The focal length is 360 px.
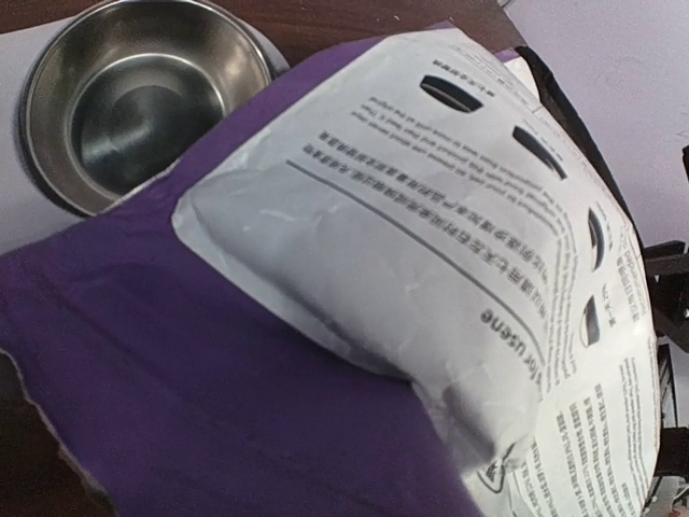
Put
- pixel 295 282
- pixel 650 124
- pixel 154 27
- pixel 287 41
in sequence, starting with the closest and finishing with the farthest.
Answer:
pixel 295 282
pixel 154 27
pixel 287 41
pixel 650 124

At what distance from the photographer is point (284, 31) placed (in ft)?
0.752

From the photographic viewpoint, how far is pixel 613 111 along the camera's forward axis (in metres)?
0.453

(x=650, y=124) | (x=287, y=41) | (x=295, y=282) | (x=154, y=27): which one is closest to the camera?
(x=295, y=282)

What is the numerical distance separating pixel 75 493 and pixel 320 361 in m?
0.136

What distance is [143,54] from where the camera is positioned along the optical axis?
14.1 cm

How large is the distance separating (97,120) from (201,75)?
5.9 cm

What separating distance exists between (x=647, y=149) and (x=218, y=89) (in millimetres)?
607

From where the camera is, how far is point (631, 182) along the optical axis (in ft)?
1.518

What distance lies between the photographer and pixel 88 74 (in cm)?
12.5

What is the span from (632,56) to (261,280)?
65.2cm

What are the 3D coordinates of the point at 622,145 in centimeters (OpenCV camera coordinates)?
(44.1, -20.3, 45.8)

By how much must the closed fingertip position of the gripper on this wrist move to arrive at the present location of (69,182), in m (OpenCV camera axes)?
(-0.115, -0.088, 0.018)

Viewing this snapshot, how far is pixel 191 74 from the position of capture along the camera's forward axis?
15.7cm

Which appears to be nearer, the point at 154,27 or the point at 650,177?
the point at 154,27

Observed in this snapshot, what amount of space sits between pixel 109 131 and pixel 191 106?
45mm

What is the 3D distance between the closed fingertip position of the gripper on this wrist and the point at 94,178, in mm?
159

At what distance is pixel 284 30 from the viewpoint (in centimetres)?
23.0

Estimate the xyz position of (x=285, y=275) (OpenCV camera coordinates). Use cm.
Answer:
(-1.9, 0.1, 10.1)

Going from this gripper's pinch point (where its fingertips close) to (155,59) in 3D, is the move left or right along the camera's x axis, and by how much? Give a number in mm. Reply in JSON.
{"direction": "left", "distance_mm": 103}

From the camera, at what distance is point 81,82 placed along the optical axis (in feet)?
0.402

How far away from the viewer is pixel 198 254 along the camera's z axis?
0.105m

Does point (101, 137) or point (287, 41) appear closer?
point (101, 137)

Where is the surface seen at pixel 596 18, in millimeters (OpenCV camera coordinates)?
(407, -420, 411)

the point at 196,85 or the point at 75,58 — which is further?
the point at 196,85

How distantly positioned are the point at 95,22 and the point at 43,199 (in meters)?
0.093
